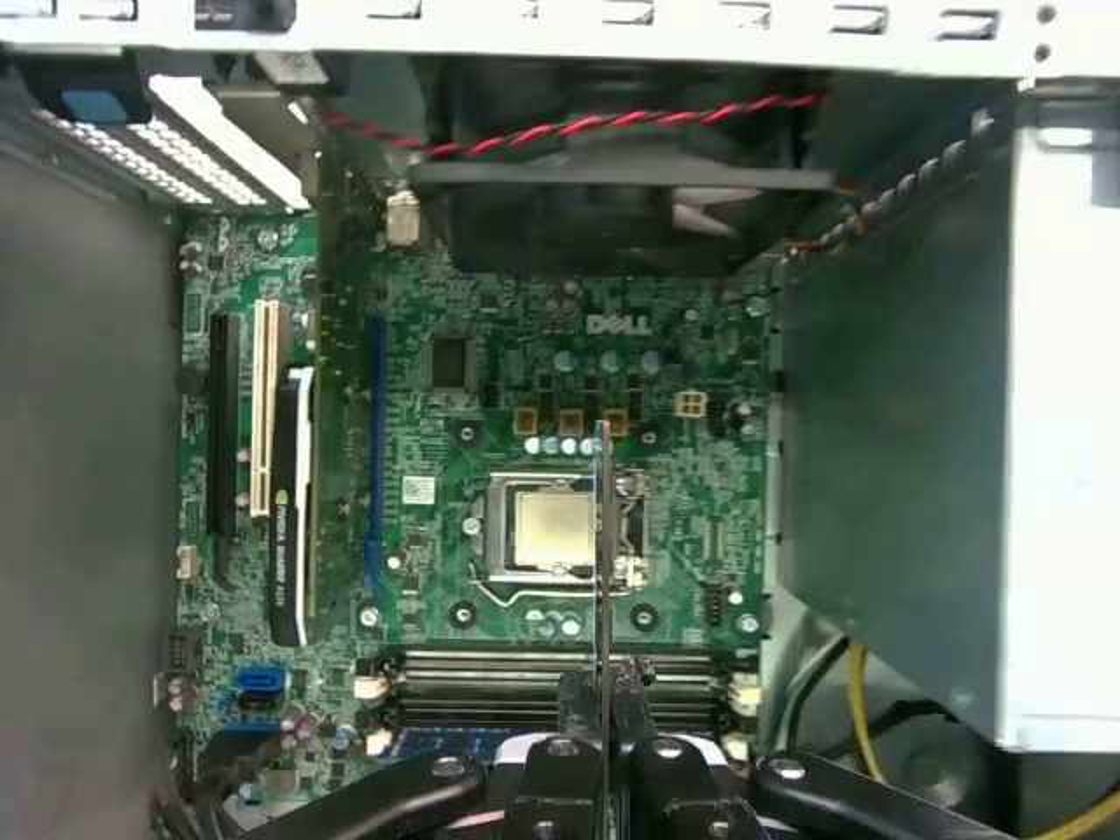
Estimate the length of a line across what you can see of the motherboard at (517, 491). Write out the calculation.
Physical span ≈ 24.2 cm
Edges: (181, 472), (761, 506)
Span in the image = √((761 - 181)² + (506 - 472)²) = 581 px
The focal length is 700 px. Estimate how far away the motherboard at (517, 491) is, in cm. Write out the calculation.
Depth = focal length × physical span / span in the image = 700 × 24.2 / 581 = 29.2 cm
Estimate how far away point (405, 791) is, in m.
0.093
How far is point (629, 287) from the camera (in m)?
0.289
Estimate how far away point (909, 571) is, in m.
0.189
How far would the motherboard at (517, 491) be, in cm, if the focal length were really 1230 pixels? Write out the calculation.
Depth = focal length × physical span / span in the image = 1230 × 24.2 / 581 = 51.2 cm
